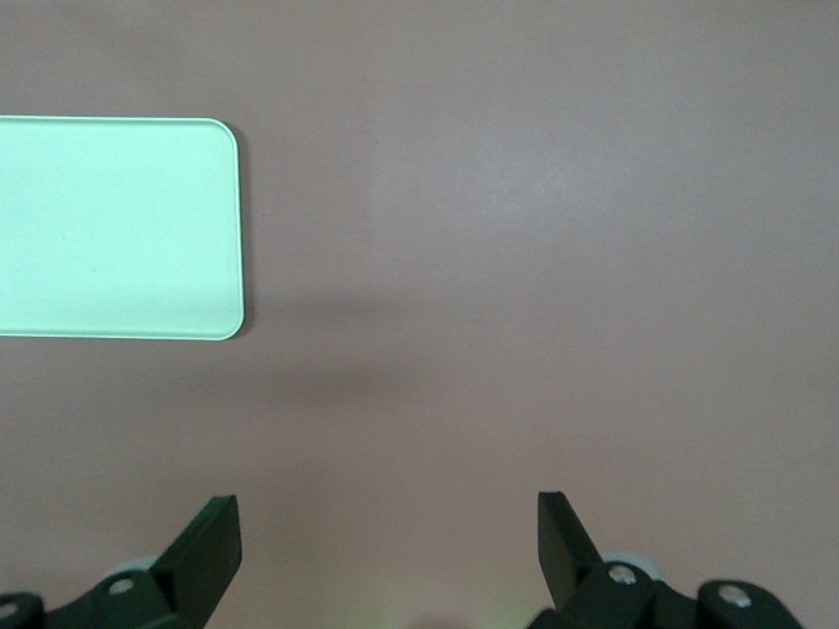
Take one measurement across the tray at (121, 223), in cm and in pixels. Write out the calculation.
Actual span ≈ 26.7 cm
Edges: (121, 118), (121, 337)
Apparent span = 337 − 118 = 219 px
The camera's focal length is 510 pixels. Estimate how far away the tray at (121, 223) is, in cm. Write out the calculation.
Depth = focal length × actual span ÷ apparent span = 510 × 26.7 ÷ 219 = 62.2 cm
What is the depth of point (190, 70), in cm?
59.0
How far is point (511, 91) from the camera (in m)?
0.585
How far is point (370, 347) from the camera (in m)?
0.638
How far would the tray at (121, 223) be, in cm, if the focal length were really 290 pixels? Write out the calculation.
Depth = focal length × actual span ÷ apparent span = 290 × 26.7 ÷ 219 = 35.4 cm
